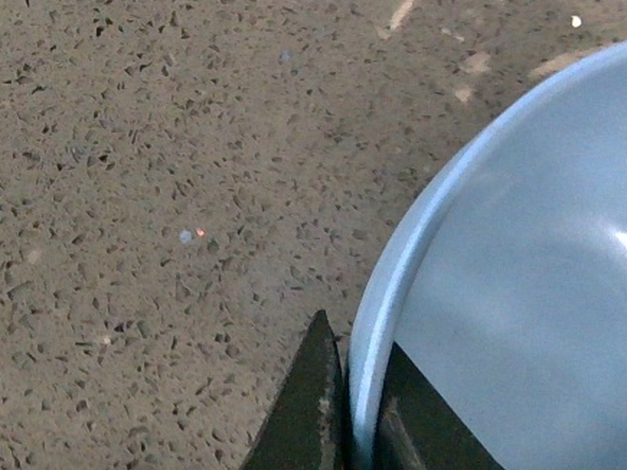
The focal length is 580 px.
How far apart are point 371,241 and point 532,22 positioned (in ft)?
0.297

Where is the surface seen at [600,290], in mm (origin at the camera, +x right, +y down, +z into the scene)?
(66, 13, 136)

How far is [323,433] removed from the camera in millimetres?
71

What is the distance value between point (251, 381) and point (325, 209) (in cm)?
4.6

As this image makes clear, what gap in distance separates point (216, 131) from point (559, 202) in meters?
0.080

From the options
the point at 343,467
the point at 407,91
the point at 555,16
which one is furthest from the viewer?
the point at 555,16

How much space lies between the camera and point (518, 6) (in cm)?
17.8

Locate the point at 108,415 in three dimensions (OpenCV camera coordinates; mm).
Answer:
(-44, 39, 123)

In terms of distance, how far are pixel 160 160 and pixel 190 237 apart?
0.065ft

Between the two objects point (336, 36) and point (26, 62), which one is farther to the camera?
point (336, 36)

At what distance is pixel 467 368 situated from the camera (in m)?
0.126

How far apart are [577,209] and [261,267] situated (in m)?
0.072

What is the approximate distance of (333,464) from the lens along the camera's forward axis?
0.068 metres

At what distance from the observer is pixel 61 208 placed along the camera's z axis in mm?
126

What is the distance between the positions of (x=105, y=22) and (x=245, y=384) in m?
0.093

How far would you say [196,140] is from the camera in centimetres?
13.9

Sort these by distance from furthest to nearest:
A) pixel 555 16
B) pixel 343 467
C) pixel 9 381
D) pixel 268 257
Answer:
pixel 555 16 → pixel 268 257 → pixel 9 381 → pixel 343 467

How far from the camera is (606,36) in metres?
0.187

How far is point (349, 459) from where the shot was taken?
77mm

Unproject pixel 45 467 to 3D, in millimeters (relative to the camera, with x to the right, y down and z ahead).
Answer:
(-56, 48, 118)

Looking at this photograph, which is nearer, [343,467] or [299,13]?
[343,467]

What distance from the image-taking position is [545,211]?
12.6cm
